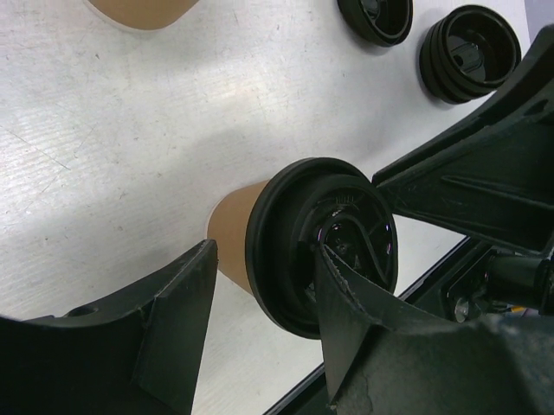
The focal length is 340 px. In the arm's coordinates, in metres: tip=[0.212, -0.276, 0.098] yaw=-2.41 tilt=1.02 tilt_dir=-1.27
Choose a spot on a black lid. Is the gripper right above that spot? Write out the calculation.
Black lid: pixel (302, 242)
Going straight down, the gripper lands at: (263, 250)
Offset right in the picture ~ 0.012 m
Offset up in the picture ~ 0.004 m
Picture right, in the arm's axes = (cos(yaw), sin(yaw)) = (cos(-2.41), sin(-2.41)) = (-0.744, -0.668)
Picture up, in the arm's axes = (-sin(yaw), cos(yaw)) = (0.668, -0.744)
Move = offset right * picture right + offset up * picture up = 0.012 * (-0.744, -0.668) + 0.004 * (0.668, -0.744) = (-0.006, -0.011) m
Goal = tip + move = (0.212, -0.276) + (-0.006, -0.011) = (0.206, -0.287) m
Length of the move = sqrt((-0.006)**2 + (-0.011)**2) = 0.013 m
Lined up (within 0.02 m)? 0.013 < 0.02, so yes
